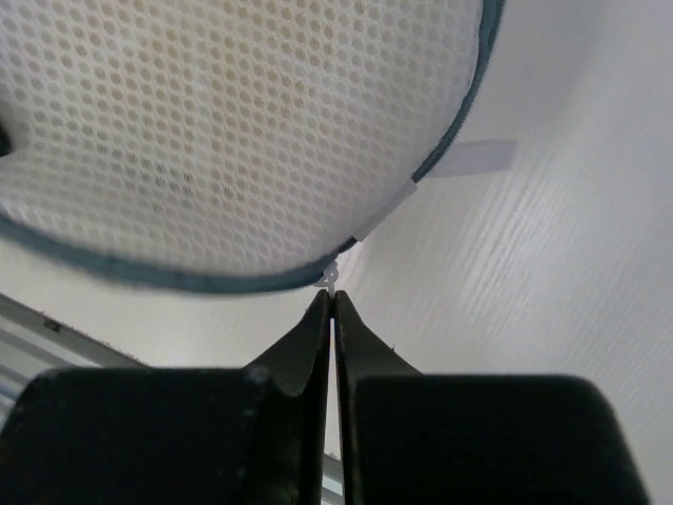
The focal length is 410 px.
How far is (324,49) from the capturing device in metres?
0.114

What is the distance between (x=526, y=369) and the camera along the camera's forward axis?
0.717 feet

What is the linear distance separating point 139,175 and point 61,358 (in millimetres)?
231

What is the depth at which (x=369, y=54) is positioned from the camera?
11.4 centimetres

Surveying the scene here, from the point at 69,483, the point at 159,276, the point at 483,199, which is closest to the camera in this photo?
the point at 69,483

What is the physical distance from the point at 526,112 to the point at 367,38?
108mm

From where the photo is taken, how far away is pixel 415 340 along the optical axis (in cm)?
22.7

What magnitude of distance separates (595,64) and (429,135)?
10.9 cm

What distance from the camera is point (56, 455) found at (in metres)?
0.030

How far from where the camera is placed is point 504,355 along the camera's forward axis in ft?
0.717

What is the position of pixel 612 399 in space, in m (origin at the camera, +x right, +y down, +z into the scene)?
(0.144, 0.077, 0.213)

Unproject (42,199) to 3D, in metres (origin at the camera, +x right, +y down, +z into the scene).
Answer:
(-0.084, -0.015, 0.116)

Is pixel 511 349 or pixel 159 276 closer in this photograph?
pixel 159 276

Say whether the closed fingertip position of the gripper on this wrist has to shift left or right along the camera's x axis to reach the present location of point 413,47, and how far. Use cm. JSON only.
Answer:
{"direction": "right", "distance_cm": 2.4}

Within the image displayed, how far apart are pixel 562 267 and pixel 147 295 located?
0.235 m

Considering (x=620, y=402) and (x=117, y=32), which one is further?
(x=620, y=402)

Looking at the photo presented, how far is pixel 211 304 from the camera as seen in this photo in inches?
9.74

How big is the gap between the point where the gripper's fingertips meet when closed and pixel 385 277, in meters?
0.077

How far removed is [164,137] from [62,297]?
209 millimetres

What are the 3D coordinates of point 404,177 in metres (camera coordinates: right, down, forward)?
(0.021, -0.023, 0.130)

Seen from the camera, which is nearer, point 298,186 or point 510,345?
point 298,186

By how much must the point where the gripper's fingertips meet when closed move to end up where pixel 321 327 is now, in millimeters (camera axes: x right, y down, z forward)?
(-2, 2, -42)

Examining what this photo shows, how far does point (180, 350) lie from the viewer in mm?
261

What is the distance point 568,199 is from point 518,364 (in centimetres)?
8.9

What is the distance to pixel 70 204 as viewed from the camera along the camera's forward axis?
119 mm

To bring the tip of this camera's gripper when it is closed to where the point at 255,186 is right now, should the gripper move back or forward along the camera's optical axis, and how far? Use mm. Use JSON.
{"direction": "back", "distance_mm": 24}

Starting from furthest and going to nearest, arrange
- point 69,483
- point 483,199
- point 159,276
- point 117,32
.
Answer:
point 483,199
point 159,276
point 117,32
point 69,483
